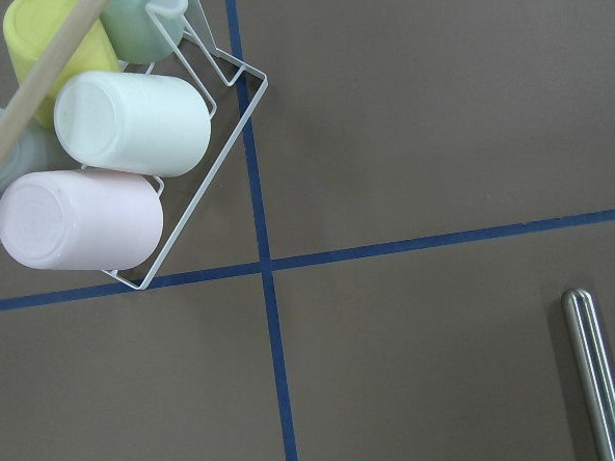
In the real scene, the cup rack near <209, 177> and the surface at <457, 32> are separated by 272 mm, point to point.
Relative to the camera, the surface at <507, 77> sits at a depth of 454 mm.
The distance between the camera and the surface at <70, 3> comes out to 304 mm.
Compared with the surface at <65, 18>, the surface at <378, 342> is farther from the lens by 118 mm.
